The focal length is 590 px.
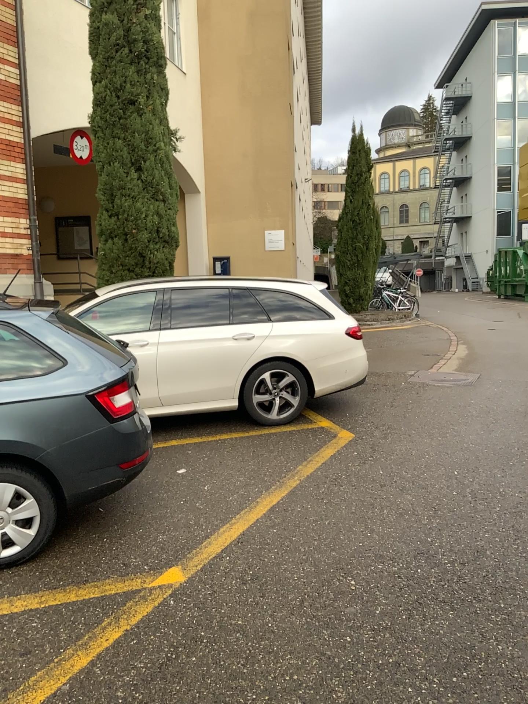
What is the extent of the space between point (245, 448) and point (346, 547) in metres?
1.79

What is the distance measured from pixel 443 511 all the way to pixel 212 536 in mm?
1457

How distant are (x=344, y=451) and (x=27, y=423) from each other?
8.47 ft

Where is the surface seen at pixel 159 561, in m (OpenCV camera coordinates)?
(-0.56, 1.18, 3.20)

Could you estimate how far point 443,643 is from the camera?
2490mm

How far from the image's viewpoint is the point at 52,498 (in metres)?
3.33

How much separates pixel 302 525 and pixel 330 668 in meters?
1.25

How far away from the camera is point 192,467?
14.9 ft

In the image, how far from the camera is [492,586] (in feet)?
9.45

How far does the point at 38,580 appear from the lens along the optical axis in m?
3.06

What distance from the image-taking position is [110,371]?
143 inches

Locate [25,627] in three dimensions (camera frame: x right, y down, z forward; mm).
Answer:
(-1077, 1279, 2658)

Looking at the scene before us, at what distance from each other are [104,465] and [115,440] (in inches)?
6.2

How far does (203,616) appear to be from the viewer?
2.71 metres

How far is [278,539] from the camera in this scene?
11.3 feet

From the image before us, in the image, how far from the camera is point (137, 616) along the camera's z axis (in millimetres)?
2723

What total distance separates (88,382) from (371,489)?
2046mm

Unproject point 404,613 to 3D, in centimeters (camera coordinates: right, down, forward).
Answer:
(65, 124, 270)
